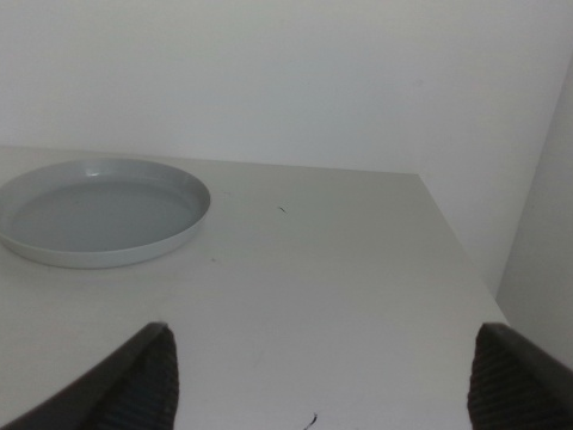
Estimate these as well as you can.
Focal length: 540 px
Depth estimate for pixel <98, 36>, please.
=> 0.582 metres
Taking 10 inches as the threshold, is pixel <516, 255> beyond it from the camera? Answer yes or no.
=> Yes
